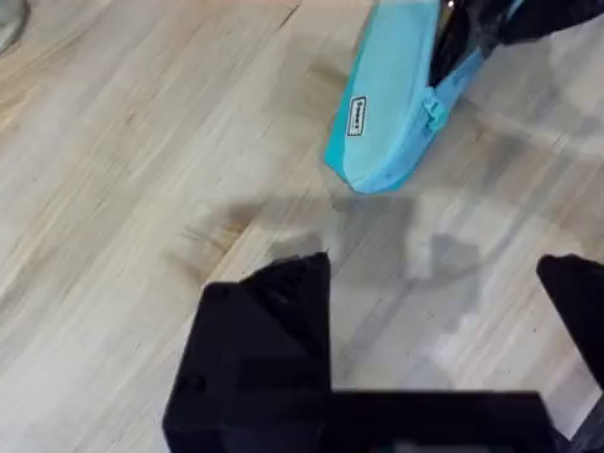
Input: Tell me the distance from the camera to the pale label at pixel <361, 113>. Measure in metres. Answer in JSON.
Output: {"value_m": 0.377}
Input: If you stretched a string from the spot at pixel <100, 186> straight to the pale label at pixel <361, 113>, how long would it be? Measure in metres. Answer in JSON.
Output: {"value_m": 0.246}
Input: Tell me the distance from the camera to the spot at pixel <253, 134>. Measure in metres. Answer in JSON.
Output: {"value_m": 0.430}
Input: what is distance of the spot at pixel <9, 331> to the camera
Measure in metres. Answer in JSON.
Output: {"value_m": 0.428}
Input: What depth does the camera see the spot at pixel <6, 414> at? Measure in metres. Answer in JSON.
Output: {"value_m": 0.424}
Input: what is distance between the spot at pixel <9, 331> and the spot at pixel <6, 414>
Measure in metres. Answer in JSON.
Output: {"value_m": 0.073}
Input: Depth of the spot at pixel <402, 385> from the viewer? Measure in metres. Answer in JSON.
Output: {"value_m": 0.416}
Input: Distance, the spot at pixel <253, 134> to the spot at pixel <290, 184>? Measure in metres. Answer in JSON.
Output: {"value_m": 0.058}
